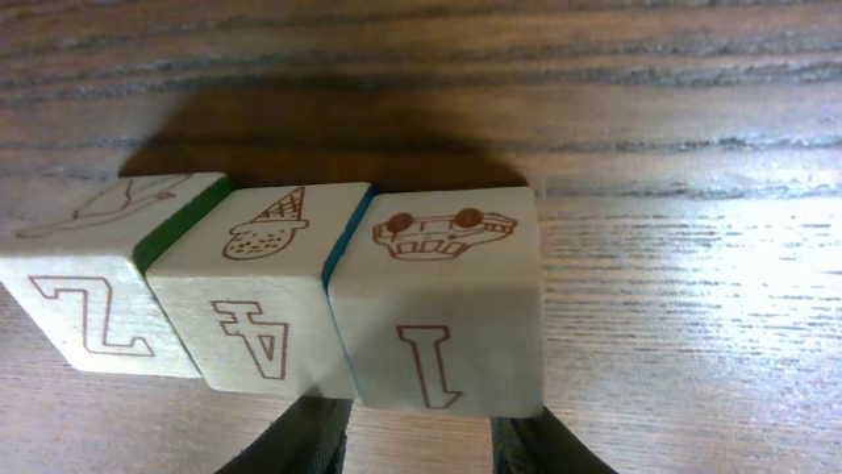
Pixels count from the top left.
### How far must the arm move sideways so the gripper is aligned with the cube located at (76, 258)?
Left by 5.4 cm.

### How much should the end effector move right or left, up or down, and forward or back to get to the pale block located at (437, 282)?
Right by 0.3 cm, then up by 4.1 cm, then back by 2.0 cm.

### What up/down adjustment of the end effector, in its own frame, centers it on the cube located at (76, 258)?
Up by 3.9 cm.

